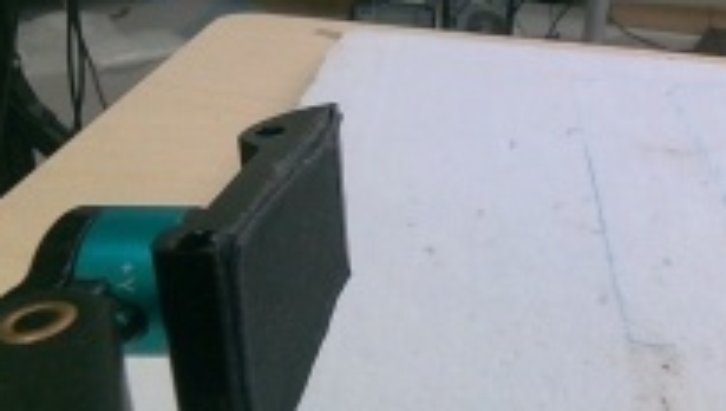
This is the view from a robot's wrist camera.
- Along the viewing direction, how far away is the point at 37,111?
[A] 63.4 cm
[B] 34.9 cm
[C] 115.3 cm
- [C]
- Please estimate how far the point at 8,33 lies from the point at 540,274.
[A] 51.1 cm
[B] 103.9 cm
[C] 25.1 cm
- [B]
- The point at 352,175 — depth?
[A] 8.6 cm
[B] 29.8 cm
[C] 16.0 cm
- [B]
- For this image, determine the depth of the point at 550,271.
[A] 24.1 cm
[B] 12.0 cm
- [A]
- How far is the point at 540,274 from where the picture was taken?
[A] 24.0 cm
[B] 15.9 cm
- [A]
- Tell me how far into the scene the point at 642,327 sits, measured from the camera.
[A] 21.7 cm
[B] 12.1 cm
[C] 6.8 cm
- [A]
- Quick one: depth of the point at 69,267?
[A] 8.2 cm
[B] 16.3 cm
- [A]
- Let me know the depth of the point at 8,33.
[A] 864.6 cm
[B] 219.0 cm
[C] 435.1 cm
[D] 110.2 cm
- [D]
